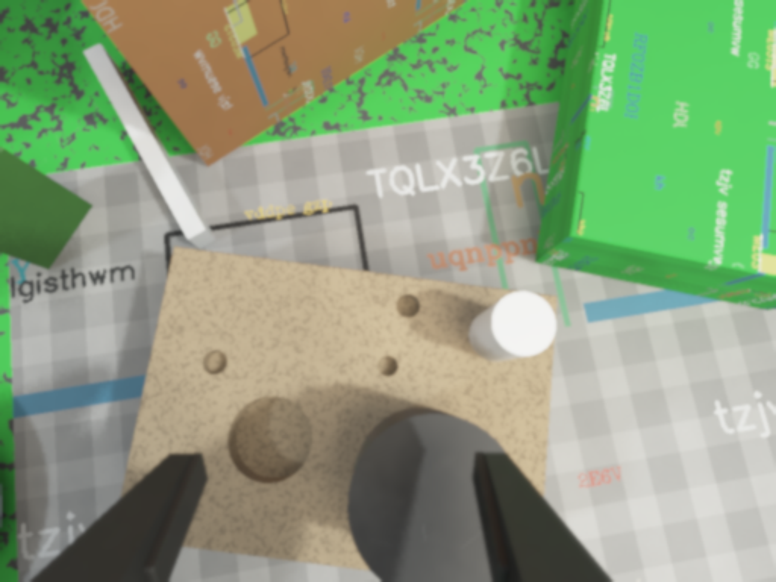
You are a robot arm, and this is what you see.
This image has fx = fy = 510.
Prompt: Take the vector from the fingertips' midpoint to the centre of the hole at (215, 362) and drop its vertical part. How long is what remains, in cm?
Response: ~6 cm

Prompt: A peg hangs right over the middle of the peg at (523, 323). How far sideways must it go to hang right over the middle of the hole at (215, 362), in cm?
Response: ~11 cm

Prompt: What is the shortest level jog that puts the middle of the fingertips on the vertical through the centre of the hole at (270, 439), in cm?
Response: ~3 cm

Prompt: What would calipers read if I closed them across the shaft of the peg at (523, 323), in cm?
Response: ~2 cm

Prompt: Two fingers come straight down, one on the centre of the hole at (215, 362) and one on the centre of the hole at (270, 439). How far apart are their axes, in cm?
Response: ~4 cm

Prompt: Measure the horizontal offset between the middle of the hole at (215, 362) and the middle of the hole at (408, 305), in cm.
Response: ~8 cm

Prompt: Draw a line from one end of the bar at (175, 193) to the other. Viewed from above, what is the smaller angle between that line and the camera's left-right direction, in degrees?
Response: ~59°

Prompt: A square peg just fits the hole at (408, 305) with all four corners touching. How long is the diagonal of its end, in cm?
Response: ~1 cm

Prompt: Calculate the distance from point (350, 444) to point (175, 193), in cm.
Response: ~15 cm

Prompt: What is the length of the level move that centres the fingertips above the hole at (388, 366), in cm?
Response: ~3 cm

